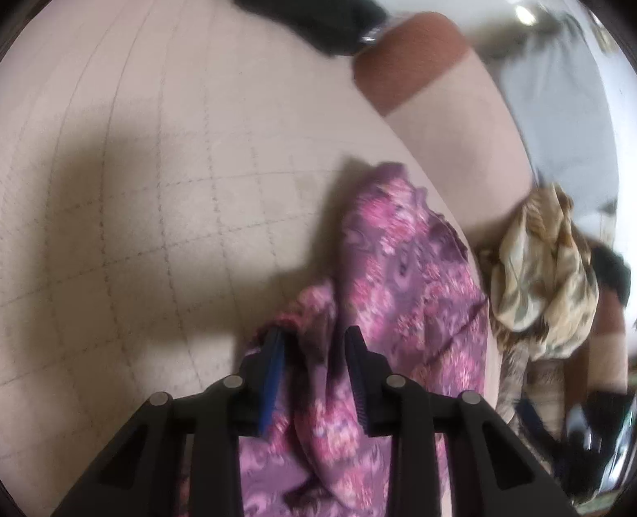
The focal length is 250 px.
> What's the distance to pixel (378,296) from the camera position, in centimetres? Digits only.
16
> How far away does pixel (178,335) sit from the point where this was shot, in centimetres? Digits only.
10
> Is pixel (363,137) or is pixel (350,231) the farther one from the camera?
pixel (363,137)
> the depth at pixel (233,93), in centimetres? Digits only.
15
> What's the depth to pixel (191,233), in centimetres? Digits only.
11
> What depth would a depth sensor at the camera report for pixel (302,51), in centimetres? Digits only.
22
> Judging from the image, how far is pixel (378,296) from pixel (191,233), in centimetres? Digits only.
12
